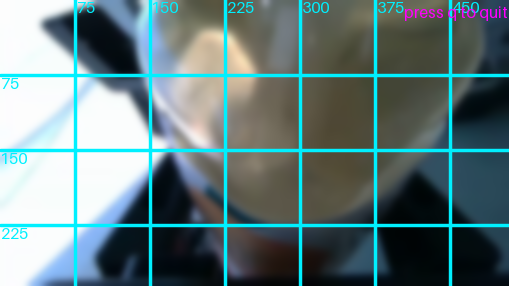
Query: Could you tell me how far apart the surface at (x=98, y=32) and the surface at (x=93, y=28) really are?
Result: 6 mm
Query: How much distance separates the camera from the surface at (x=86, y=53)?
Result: 251 mm
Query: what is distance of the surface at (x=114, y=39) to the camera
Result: 268 mm
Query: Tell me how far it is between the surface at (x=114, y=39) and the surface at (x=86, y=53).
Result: 32 mm
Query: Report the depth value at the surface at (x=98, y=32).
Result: 259 mm
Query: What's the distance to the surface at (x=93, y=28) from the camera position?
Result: 257 mm
